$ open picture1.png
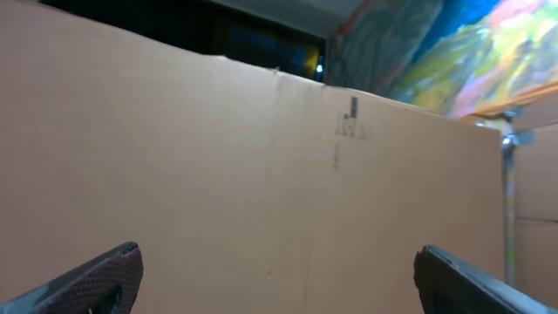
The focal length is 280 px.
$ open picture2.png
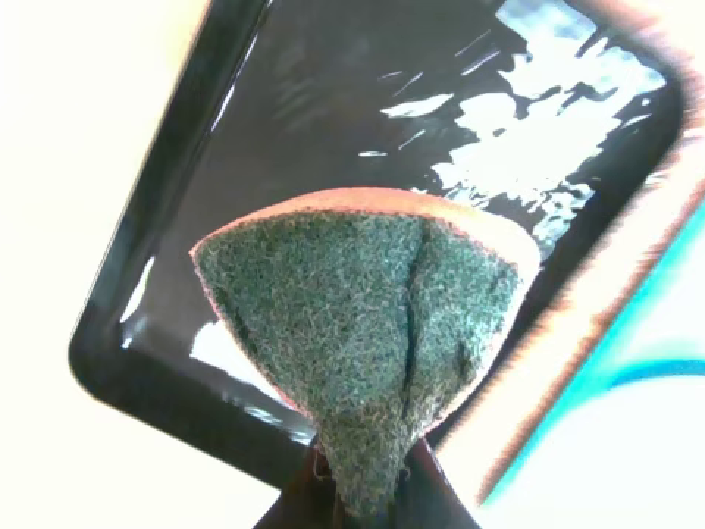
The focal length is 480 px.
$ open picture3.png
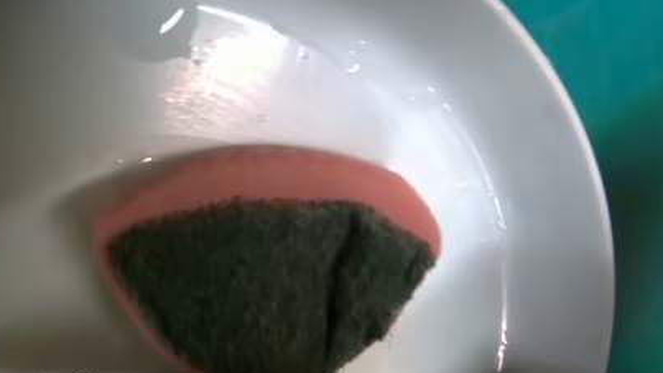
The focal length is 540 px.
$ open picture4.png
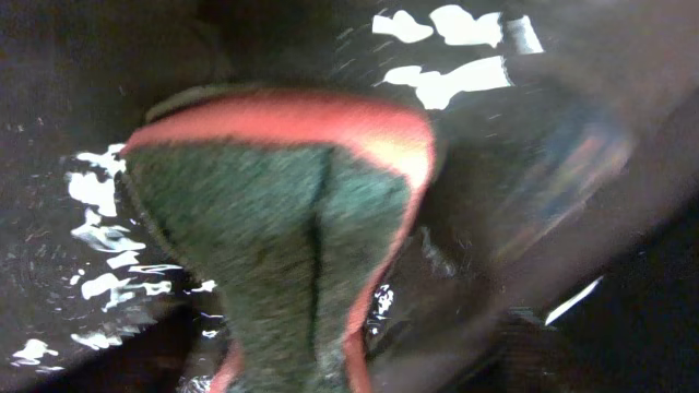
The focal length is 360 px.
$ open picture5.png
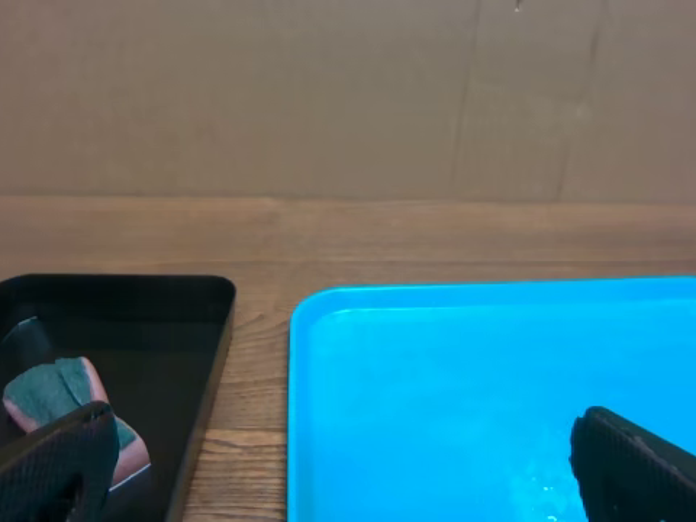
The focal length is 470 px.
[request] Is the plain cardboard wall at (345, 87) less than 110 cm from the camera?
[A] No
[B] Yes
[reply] B
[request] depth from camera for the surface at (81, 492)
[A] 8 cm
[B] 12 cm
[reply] A
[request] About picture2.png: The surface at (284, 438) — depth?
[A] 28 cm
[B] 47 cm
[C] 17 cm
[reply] A
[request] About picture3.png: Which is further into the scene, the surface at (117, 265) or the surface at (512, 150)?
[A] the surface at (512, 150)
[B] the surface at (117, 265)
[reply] A
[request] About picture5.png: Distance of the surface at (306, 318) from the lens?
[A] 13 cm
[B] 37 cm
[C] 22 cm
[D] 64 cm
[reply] B
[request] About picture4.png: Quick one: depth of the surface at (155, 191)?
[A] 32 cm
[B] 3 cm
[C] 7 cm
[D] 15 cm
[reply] C
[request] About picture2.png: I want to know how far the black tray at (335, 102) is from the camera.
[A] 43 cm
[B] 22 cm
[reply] B
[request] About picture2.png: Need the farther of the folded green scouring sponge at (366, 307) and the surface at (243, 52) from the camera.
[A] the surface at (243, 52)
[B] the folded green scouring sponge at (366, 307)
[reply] A
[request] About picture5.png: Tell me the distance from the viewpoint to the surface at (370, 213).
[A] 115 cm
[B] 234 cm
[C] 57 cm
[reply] C
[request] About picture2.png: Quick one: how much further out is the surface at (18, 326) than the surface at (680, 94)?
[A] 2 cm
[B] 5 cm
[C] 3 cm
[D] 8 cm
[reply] D
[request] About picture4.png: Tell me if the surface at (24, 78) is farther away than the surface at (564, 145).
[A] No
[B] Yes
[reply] A
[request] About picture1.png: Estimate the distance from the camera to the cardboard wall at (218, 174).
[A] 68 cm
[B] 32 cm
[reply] A
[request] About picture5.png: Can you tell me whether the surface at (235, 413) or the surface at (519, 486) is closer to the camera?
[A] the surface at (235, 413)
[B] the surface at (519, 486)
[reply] B
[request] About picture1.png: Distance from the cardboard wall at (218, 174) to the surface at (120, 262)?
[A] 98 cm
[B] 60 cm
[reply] B
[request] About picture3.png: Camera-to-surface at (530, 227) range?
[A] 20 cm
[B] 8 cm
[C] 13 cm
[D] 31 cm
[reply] C
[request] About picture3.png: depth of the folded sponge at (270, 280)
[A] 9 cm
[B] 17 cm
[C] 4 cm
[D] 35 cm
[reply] A
